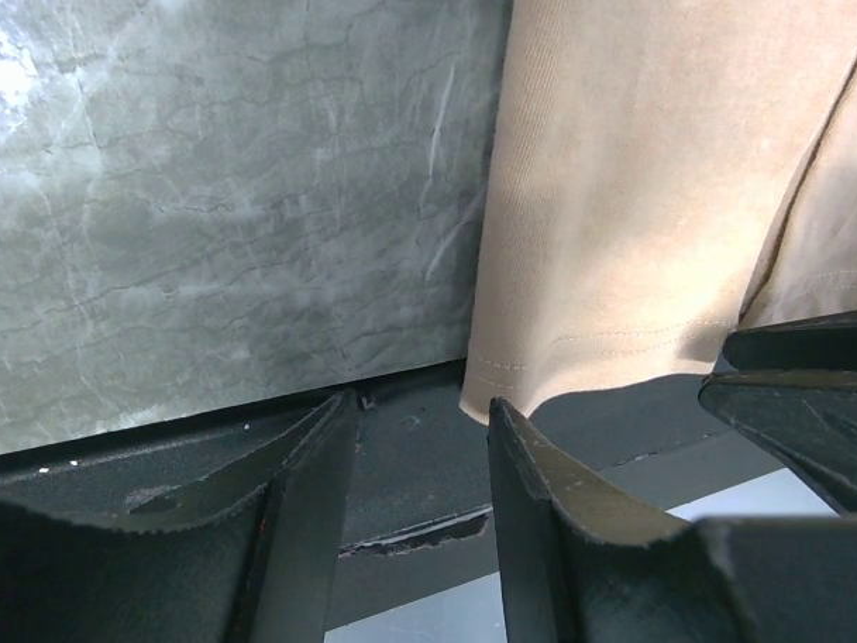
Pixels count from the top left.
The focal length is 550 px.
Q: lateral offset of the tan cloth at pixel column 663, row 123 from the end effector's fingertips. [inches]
2.3 inches right
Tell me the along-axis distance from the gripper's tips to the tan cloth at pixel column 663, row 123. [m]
approximately 0.046 meters
